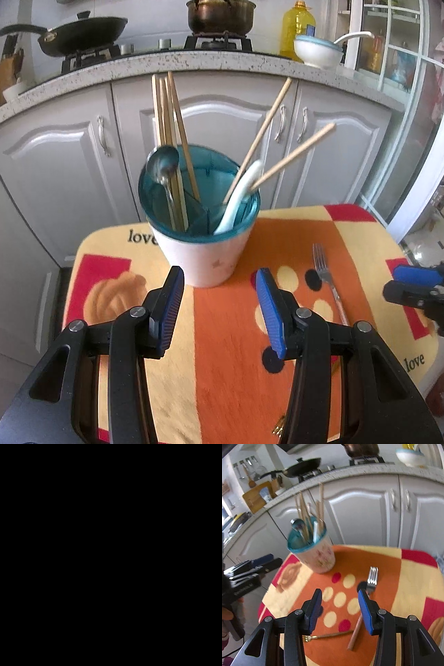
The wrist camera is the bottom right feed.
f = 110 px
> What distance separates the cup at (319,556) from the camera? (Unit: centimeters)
26
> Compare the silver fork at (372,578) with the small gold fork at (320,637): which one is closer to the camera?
small gold fork
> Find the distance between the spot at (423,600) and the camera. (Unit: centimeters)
16
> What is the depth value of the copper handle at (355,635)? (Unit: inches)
7
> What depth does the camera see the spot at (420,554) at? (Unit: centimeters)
24
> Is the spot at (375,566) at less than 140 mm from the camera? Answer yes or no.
no
